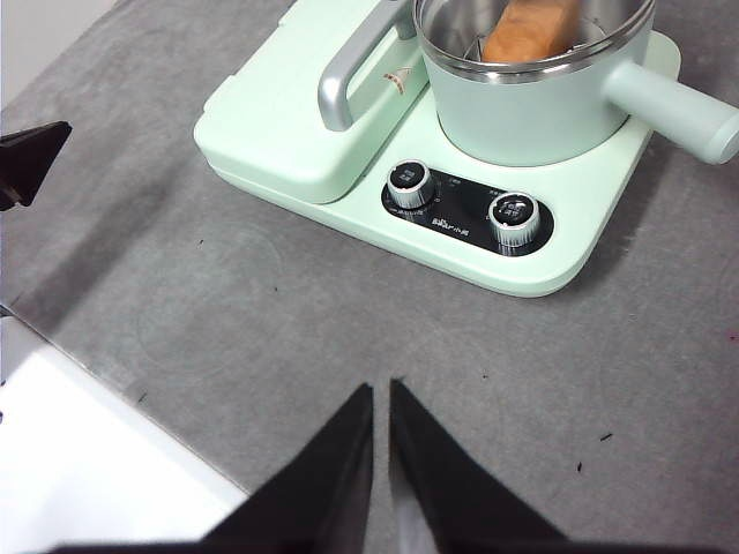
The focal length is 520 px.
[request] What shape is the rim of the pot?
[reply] Round
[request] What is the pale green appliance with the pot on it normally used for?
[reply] It is used for cooking food.
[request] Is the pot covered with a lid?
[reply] No, it is open.
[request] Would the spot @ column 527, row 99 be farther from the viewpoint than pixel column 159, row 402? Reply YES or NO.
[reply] NO
